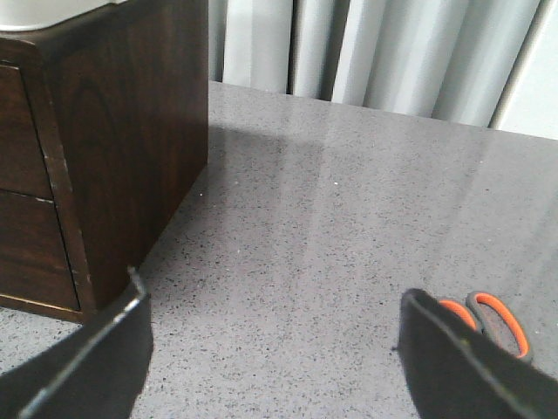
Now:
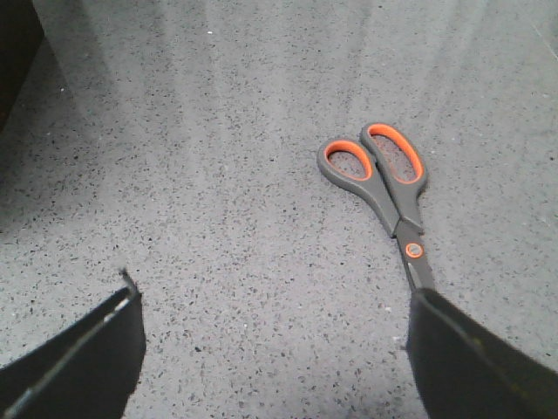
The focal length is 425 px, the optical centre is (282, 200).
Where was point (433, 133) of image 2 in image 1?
[538, 315]
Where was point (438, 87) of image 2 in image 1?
[543, 272]
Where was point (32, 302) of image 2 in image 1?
[164, 380]
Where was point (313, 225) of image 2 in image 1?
hidden
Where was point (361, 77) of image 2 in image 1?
[468, 247]
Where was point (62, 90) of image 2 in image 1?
[214, 206]
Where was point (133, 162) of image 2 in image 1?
[262, 277]
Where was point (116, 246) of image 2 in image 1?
[239, 348]
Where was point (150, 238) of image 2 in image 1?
[268, 348]
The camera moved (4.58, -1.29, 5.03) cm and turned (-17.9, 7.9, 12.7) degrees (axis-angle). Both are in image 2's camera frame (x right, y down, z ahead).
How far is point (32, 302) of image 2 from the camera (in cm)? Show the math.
Match in image 1: (164, 380)
Lens distortion: small
With the camera's turn undone = (164, 380) rotated by (17.9, -7.9, -12.7) degrees = (139, 269)
Parallax in x = 139 - 32 = 107 px
Pixels from centre = 139 - 282 = -143 px
Depth = (focal length × move right - pixels from centre × move ahead) / parallax = (425 × 4.58 - (-143) × 5.03) / 107 = (1946.5 - (-719.29)) / 107 = 2665.79 / 107 = 24.9 cm
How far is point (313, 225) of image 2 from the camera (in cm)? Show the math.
Match in image 1: hidden, so can't triangulate
Depth ≈ 30.0 cm
